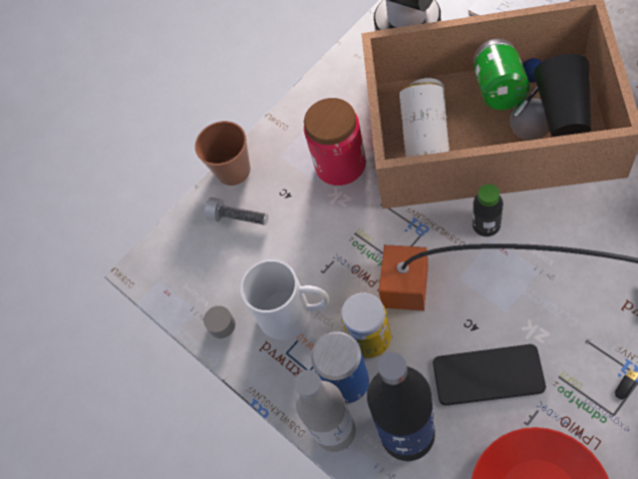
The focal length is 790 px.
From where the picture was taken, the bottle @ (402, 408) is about 34.7 in away.
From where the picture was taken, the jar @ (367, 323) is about 41.5 in away.
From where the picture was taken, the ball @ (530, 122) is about 47.7 in away.
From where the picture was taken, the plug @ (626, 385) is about 41.7 in away.
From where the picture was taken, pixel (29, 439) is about 85.4 in away.
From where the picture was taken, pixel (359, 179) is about 50.5 in away.
